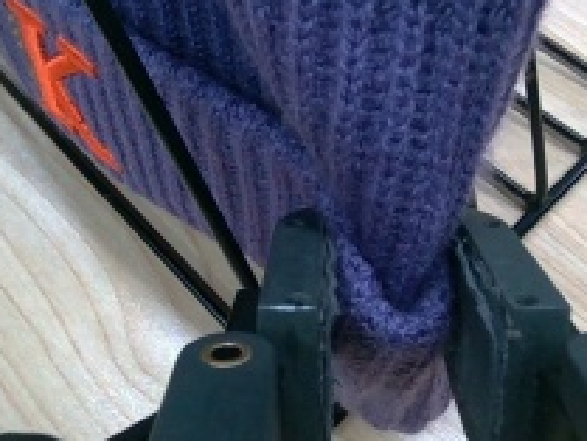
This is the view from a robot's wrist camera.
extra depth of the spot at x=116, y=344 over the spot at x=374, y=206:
8.7cm
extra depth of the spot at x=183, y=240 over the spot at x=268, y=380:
12.4cm
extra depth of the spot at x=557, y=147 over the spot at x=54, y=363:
3.1cm
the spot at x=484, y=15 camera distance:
6.3cm
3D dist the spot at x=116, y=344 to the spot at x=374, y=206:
11.1cm
